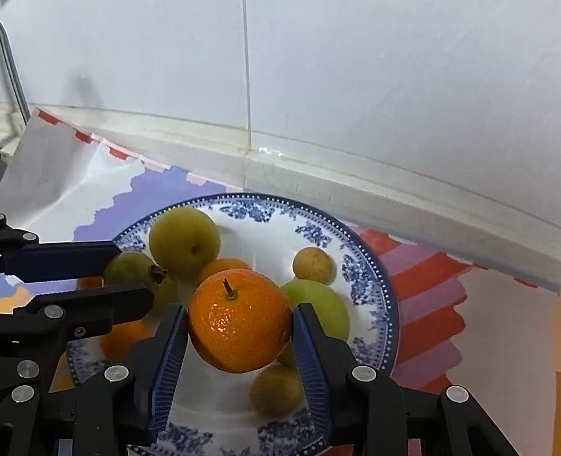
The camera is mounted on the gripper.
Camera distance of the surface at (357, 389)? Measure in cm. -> about 7.2 centimetres
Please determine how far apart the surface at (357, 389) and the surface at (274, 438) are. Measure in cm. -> about 9.3 centimetres
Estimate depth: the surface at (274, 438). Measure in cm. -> about 13.7 centimetres
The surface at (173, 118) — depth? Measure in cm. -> about 29.5 centimetres
